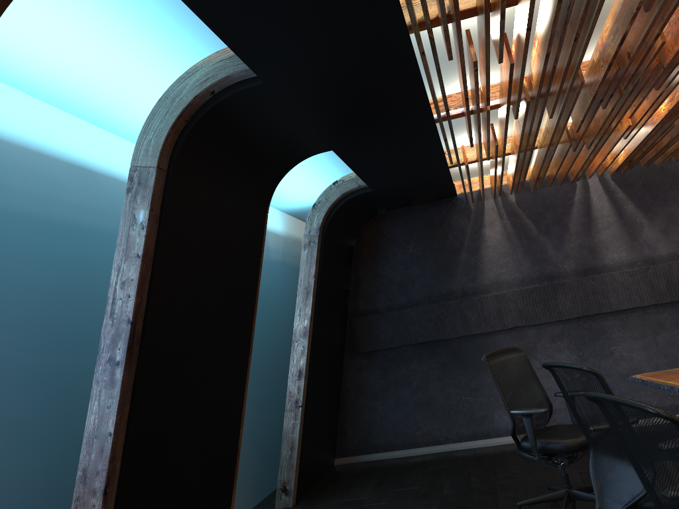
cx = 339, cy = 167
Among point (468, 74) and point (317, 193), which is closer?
point (468, 74)

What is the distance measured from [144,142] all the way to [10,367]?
1.59 metres

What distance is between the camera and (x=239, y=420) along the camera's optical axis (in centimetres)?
447

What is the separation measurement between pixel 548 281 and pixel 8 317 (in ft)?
19.6

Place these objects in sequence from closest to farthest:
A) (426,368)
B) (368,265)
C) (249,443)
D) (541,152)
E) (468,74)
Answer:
(468,74) → (541,152) → (249,443) → (426,368) → (368,265)

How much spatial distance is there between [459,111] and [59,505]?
12.6 feet

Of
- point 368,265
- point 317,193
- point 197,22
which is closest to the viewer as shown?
point 197,22

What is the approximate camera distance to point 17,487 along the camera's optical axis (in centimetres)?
333

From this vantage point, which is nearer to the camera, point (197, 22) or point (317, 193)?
point (197, 22)

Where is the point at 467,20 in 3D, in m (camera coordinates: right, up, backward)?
(0.92, 1.05, -4.18)

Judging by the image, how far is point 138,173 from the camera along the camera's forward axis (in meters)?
3.32

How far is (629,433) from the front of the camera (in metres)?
2.03

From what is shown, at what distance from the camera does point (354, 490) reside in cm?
607

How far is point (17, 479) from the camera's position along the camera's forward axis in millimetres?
3344

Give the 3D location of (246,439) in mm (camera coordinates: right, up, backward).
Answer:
(-997, -2930, -6266)

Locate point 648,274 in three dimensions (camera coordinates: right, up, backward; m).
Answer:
(3.72, -1.28, -6.99)

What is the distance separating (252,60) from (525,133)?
9.42 feet

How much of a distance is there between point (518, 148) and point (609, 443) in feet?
9.07

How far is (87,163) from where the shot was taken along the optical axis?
183 inches

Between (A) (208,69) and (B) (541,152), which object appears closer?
(A) (208,69)

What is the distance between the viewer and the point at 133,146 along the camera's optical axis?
5.37 metres

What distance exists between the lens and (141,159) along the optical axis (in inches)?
131

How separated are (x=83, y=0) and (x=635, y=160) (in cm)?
596
